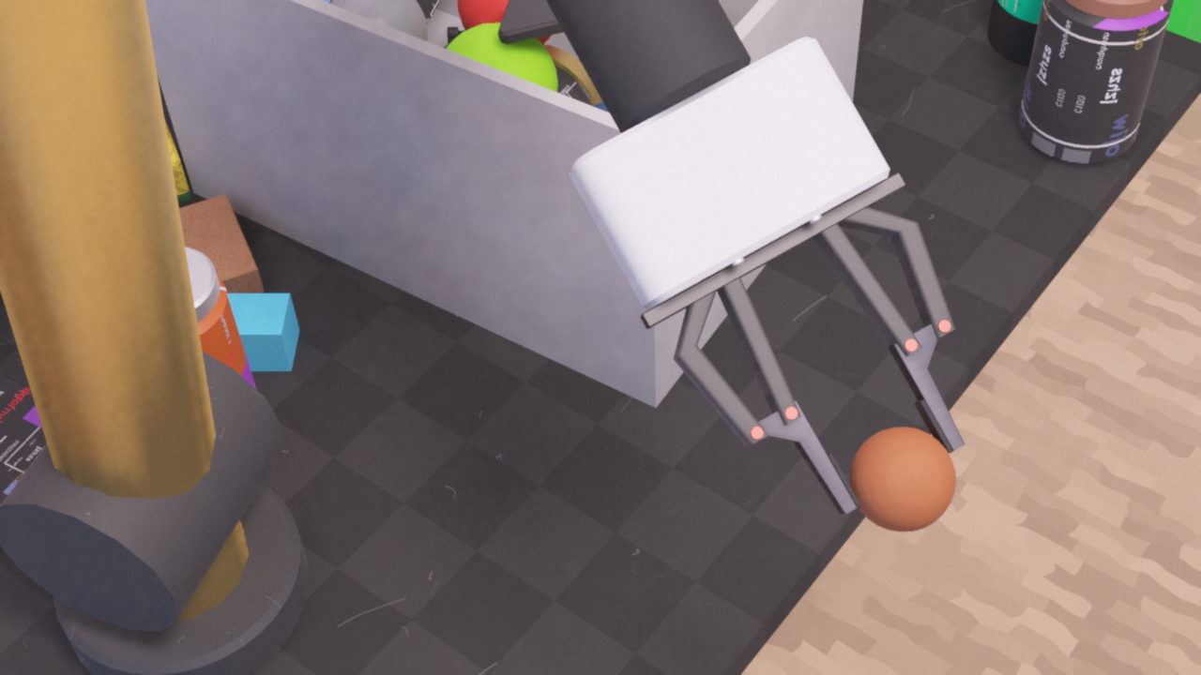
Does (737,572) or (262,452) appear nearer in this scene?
(262,452)

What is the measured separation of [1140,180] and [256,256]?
62.75 inches

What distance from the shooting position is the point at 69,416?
29.35 inches

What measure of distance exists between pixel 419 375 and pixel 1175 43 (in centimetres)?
62.4

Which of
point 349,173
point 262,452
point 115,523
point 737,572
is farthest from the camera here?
point 349,173

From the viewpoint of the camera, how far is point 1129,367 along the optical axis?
2.118 metres

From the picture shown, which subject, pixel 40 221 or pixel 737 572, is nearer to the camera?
pixel 40 221

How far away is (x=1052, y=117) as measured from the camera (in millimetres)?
1121

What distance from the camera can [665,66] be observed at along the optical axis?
602mm

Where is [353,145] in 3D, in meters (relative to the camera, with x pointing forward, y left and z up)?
(1.006, 0.151, 0.117)

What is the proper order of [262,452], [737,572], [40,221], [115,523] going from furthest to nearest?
[737,572] > [262,452] > [115,523] > [40,221]

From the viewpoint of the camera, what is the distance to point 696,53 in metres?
0.603

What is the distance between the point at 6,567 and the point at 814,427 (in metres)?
0.485

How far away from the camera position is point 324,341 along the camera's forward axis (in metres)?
1.062

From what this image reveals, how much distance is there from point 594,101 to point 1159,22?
1.212 ft

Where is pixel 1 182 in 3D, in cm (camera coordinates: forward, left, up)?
(62.6, 22.8, 5.9)

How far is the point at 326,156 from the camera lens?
1.030 m

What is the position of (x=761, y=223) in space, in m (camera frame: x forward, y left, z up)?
(0.611, -0.060, 0.042)

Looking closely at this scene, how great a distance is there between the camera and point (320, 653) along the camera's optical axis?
2.987 feet

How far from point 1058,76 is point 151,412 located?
650 mm

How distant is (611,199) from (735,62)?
69 millimetres

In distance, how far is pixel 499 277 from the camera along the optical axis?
1014mm

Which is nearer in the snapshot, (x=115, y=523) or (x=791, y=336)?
(x=115, y=523)
